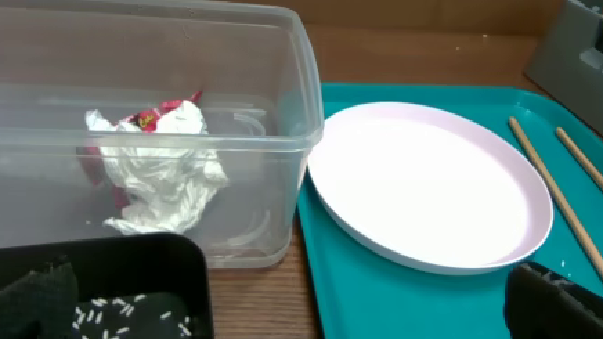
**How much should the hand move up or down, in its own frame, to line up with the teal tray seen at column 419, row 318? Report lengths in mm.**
Target offset 151 millimeters down.

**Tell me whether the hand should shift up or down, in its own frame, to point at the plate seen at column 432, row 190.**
It's down in the gripper's frame.

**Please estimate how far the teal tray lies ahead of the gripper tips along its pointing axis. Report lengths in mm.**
117 millimeters from the fingertips.

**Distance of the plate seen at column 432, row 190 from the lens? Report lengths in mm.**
Looks like 355 millimeters.

